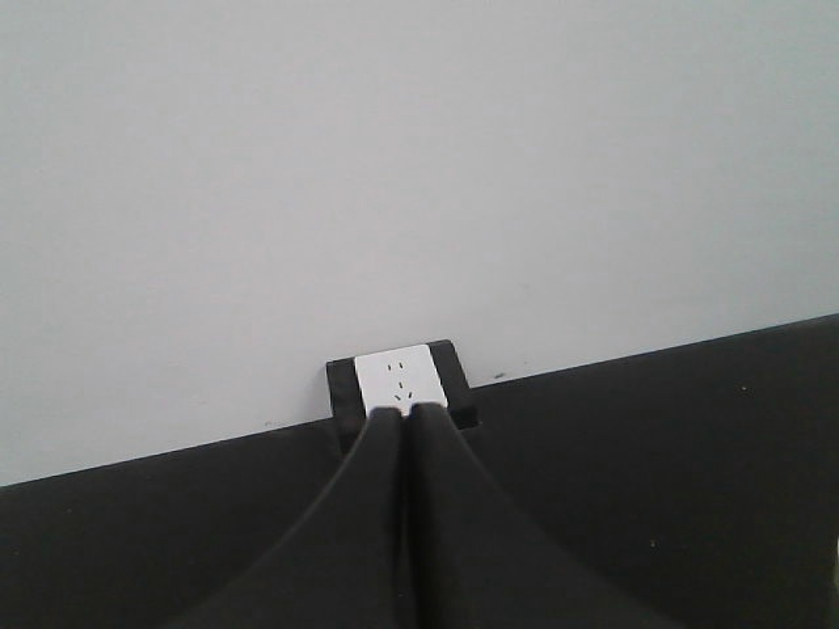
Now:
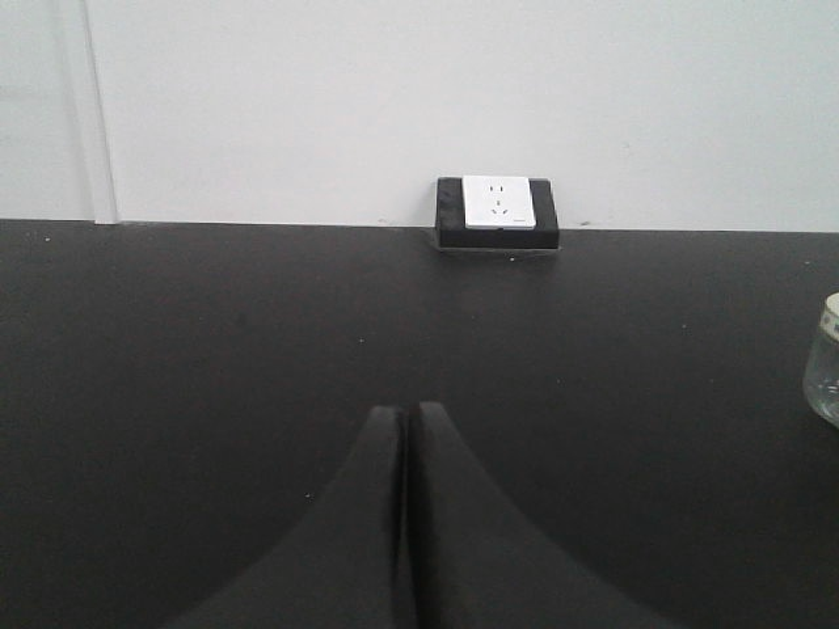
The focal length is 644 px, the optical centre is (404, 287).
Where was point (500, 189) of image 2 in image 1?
[399, 366]
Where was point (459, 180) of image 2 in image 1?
[351, 363]
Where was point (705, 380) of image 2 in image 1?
out of view
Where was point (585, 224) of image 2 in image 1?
[500, 376]
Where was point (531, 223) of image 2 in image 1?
[443, 403]
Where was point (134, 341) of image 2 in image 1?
out of view
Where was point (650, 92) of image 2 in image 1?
[537, 229]
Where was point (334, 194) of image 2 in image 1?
[205, 407]
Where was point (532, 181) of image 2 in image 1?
[433, 347]
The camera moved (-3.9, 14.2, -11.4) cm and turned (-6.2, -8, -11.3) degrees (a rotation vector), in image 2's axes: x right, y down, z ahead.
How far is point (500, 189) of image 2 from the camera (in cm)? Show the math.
In image 1: (399, 366)
Lens distortion: small
Corrected for the turn = (399, 366) rotated by (6.2, 8, 11.3) degrees = (480, 303)
Shift in y = 303 - 189 = 114 px
Pixels from centre = 303 - 287 = 16 px
Depth = (focal length * move down - pixels from centre * move ahead) / shift = (644 * 14.2 - 16 * (-11.4)) / 114 = (9144.8 - (-182.4)) / 114 = 9327.2 / 114 = 81.8 cm
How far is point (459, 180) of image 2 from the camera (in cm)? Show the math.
In image 1: (351, 363)
Lens distortion: small
Corrected for the turn = (351, 363) rotated by (6.2, 8, 11.3) degrees = (434, 290)
Shift in y = 290 - 180 = 110 px
Pixels from centre = 290 - 287 = 3 px
Depth = (focal length * move down - pixels from centre * move ahead) / shift = (644 * 14.2 - 3 * (-11.4)) / 110 = (9144.8 - (-34.2)) / 110 = 9179 / 110 = 83.4 cm
